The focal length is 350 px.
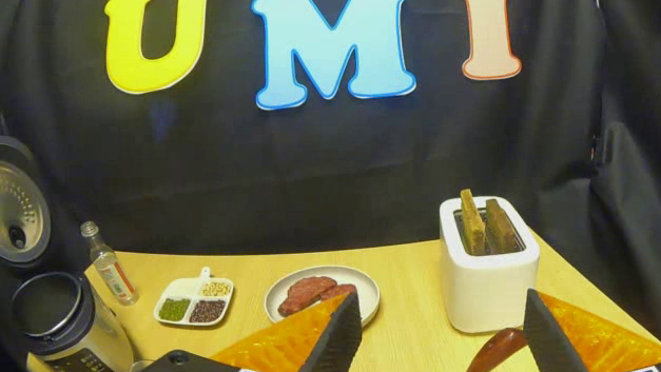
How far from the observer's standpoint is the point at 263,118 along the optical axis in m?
0.724

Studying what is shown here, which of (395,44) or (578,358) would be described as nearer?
(578,358)

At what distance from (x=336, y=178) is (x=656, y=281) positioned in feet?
2.722

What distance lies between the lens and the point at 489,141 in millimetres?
752

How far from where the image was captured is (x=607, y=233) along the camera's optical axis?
2.130 feet

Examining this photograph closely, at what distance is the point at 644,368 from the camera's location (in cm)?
5.1

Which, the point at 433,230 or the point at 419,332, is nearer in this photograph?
the point at 419,332

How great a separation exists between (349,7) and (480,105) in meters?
0.412

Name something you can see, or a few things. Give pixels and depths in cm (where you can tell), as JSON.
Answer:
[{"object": "white toaster-like holder", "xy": [487, 276], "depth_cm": 36.7}, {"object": "small bottle", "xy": [110, 266]}, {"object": "divided dish", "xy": [193, 301], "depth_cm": 58.4}, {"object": "wooden table", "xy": [407, 343], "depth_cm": 43.6}]

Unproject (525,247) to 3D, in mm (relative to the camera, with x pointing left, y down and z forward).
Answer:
(-238, 93, 365)

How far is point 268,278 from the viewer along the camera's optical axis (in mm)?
658

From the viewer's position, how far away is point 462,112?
733 millimetres

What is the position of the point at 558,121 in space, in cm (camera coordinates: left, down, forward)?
(-58.2, -18.8, 71.3)

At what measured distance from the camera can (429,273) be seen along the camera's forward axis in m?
0.587

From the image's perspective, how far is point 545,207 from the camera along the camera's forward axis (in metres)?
0.768

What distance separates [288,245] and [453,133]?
1.643 ft

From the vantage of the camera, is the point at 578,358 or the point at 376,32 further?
the point at 376,32

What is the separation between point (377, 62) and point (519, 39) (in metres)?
0.387
